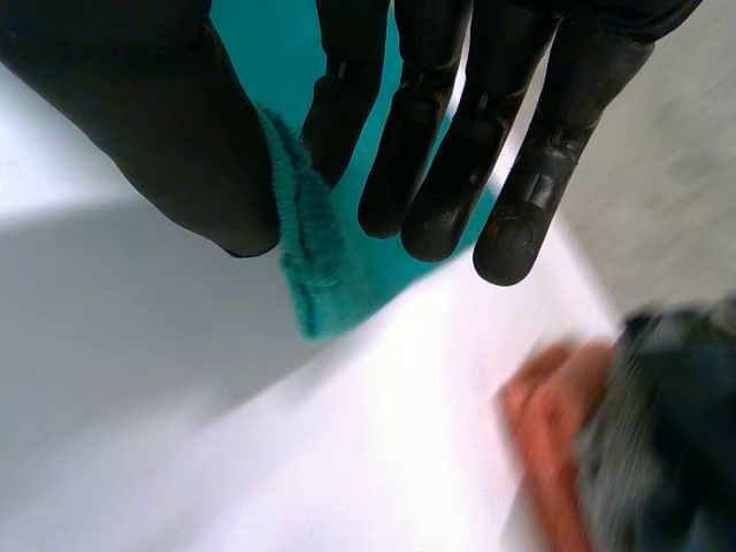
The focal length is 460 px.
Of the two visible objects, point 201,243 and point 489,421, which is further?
point 489,421

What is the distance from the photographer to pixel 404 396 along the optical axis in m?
0.23

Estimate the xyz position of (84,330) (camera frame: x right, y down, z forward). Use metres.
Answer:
(-0.088, 0.018, 0.141)

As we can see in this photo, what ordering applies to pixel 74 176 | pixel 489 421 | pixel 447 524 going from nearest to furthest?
pixel 74 176 → pixel 447 524 → pixel 489 421

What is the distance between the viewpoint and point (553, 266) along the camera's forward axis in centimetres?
52.2

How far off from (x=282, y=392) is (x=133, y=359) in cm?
5.9

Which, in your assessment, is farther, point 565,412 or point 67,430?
point 565,412

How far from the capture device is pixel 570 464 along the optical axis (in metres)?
0.25

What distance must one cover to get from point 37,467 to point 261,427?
2.80 inches

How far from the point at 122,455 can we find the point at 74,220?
79 millimetres

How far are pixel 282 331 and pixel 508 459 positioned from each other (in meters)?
0.17

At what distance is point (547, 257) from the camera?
20.52 inches

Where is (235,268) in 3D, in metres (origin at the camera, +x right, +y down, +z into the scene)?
(-0.055, -0.002, 0.192)

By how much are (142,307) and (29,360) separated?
3.7 cm

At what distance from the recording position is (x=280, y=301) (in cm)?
20.2

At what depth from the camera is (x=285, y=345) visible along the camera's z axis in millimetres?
195

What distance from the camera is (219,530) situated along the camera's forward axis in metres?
0.14

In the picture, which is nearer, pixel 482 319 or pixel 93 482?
pixel 93 482

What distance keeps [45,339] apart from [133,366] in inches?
1.04

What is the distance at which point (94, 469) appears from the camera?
129 mm

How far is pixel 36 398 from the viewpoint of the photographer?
126mm

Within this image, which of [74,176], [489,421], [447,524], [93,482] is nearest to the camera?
[93,482]

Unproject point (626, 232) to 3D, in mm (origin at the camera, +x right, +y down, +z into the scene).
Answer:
(329, -49, 565)
